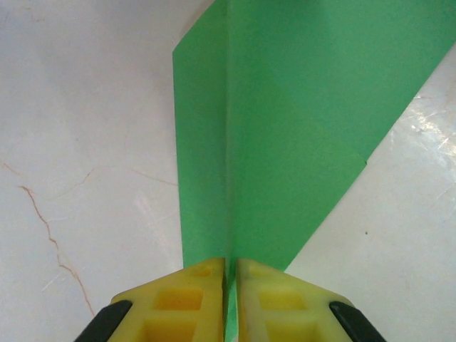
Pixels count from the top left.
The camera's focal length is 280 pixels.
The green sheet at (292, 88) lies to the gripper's right.
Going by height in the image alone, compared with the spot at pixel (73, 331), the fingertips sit higher.
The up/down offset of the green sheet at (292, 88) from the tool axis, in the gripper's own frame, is 5 centimetres up.
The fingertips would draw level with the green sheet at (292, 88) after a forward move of 4 centimetres.
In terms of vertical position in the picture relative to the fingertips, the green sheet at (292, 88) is further up.
